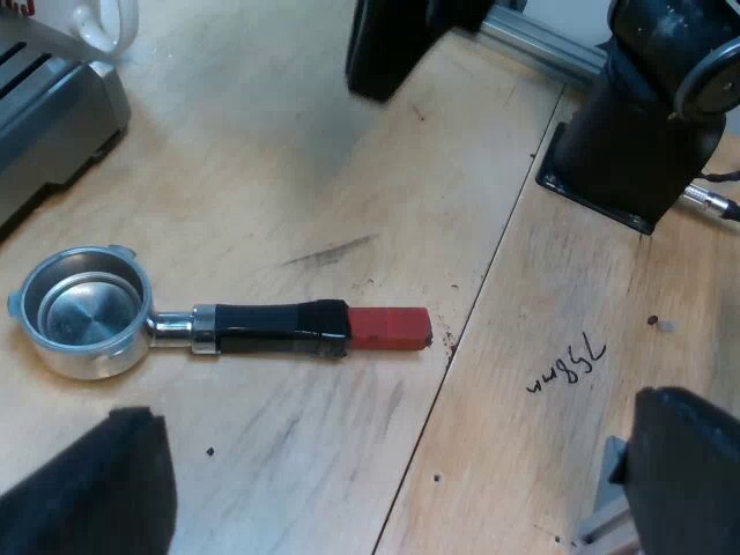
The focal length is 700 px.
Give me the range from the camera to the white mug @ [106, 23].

46.3 cm

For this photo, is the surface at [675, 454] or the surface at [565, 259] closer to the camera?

the surface at [675, 454]

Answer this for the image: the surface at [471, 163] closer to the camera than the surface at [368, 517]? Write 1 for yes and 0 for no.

0

